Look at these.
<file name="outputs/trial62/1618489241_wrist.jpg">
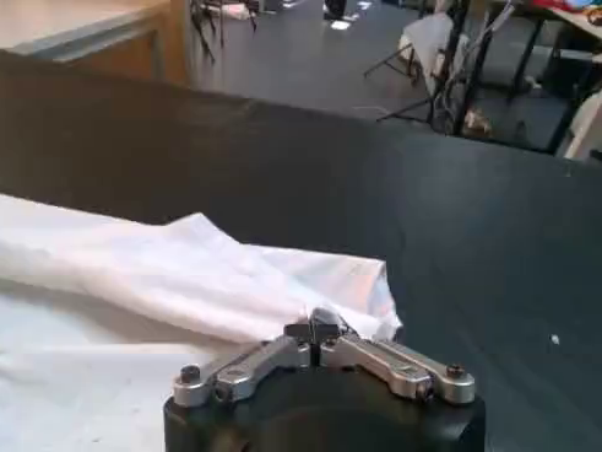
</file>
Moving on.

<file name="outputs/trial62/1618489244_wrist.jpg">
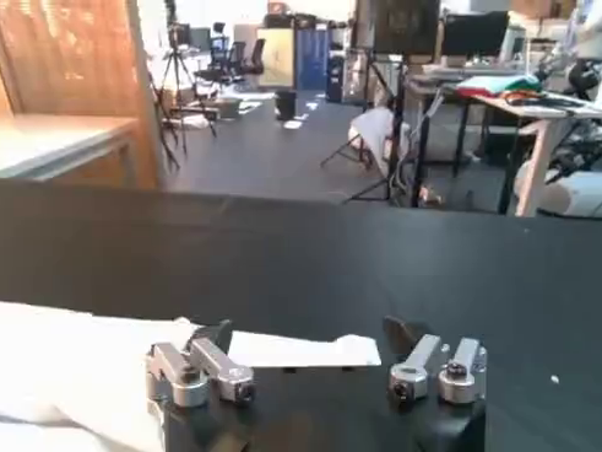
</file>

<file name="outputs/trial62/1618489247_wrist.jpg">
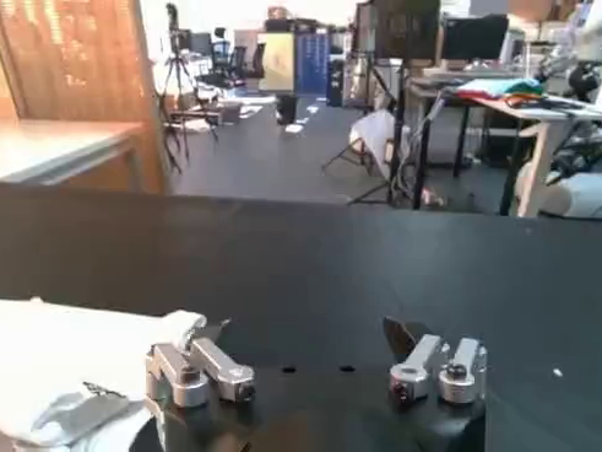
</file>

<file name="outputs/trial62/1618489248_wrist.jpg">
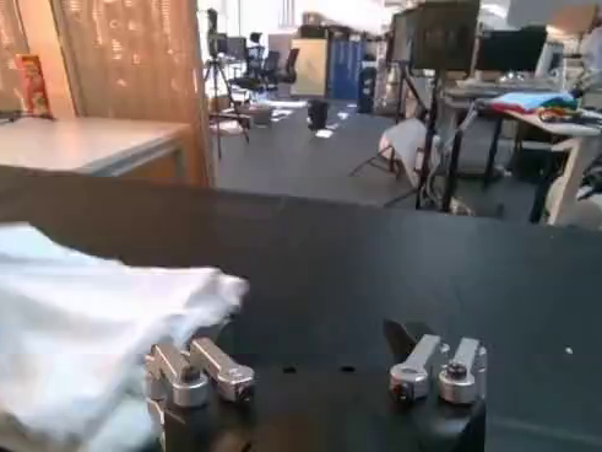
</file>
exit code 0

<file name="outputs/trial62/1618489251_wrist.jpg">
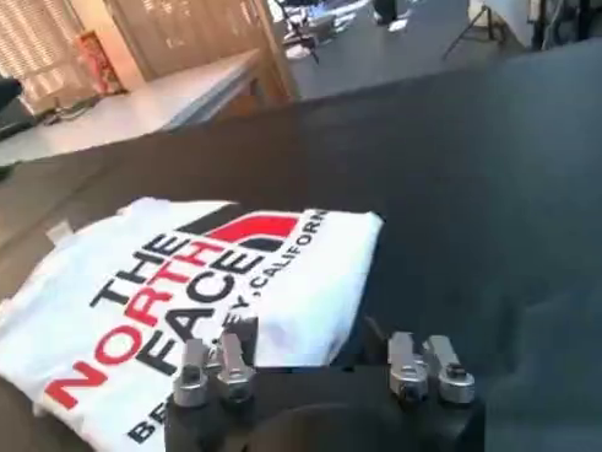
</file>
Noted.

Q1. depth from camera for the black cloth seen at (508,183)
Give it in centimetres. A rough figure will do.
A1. 31 cm

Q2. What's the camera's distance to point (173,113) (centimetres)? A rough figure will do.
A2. 87 cm

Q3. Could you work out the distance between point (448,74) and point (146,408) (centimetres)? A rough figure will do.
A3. 51 cm

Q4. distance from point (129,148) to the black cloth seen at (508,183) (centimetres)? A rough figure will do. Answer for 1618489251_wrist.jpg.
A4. 66 cm

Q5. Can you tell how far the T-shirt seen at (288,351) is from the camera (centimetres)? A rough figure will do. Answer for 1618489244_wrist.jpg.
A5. 33 cm

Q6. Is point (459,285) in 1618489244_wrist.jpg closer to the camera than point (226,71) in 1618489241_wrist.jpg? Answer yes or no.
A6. yes

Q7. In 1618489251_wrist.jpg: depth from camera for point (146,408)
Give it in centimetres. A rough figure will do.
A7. 21 cm

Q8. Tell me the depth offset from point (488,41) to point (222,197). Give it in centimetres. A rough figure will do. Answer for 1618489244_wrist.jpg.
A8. -295 cm

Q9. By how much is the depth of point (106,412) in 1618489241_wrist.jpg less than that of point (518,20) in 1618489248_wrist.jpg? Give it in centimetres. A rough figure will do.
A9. 603 cm

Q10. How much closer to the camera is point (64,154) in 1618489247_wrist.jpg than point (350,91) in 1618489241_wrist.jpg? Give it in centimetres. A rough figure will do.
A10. 204 cm

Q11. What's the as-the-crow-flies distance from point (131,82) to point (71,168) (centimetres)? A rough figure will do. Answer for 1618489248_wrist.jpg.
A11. 82 cm

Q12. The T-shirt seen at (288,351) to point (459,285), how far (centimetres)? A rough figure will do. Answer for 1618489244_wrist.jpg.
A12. 20 cm

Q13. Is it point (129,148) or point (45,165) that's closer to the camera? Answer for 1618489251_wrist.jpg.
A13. point (129,148)

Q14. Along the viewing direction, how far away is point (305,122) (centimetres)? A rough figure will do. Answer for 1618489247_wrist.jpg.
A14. 535 cm

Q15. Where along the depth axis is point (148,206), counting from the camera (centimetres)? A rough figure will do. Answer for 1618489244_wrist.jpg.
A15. 60 cm

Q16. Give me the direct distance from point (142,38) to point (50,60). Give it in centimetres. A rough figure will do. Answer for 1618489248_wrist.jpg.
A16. 38 cm

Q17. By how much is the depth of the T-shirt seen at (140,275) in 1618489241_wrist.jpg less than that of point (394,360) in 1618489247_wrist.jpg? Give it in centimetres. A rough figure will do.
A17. 7 cm

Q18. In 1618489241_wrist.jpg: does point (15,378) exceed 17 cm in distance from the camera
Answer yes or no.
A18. yes

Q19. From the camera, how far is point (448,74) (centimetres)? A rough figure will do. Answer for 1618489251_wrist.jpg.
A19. 52 cm

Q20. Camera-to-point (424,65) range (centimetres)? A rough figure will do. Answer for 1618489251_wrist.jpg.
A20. 316 cm

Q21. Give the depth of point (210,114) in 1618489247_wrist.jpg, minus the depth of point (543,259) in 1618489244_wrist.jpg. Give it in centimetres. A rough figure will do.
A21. 473 cm

